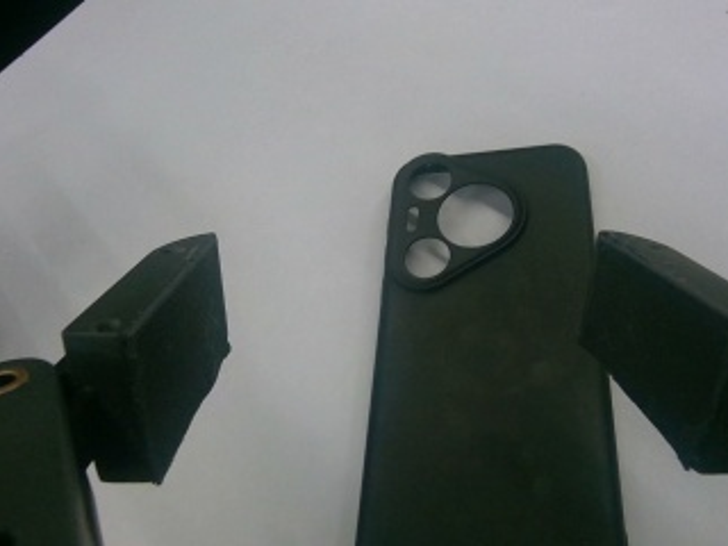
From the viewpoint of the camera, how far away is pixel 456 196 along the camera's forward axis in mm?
204

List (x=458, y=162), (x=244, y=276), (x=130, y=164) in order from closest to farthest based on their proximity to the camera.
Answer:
(x=458, y=162) < (x=244, y=276) < (x=130, y=164)

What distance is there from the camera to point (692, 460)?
7.6 centimetres

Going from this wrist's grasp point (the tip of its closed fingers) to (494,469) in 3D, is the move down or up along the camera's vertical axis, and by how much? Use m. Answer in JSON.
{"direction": "down", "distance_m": 0.053}

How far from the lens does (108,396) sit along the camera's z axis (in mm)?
70

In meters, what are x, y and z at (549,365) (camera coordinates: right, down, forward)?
(0.060, 0.030, 0.159)

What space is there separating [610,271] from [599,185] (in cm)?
11.4

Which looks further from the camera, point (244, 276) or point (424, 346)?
point (244, 276)

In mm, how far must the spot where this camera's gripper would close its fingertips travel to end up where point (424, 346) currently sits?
66

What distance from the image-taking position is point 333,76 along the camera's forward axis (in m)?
0.271

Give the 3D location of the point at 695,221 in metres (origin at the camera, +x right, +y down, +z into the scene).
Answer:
(0.119, -0.018, 0.175)

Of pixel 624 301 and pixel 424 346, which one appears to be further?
pixel 424 346

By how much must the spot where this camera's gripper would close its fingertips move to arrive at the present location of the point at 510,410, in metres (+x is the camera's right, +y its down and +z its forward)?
(0.036, 0.037, 0.044)

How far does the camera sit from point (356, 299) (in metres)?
0.202

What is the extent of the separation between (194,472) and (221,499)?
17 millimetres

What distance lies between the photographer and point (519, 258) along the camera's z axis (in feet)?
0.586

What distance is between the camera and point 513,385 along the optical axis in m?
0.159

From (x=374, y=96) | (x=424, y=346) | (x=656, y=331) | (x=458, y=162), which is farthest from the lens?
(x=374, y=96)

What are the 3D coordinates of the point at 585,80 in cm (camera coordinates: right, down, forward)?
(9.9, -8.6, 21.8)

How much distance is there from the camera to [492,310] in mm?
173

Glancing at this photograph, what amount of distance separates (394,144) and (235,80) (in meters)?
0.123

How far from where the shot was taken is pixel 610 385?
155mm

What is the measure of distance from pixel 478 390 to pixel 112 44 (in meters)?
0.365

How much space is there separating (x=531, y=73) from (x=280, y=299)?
0.156 metres

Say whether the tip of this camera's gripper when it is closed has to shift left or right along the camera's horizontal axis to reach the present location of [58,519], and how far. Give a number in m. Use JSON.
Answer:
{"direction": "left", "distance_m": 0.040}

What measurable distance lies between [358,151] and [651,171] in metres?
0.127

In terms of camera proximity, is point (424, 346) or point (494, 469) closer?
point (494, 469)
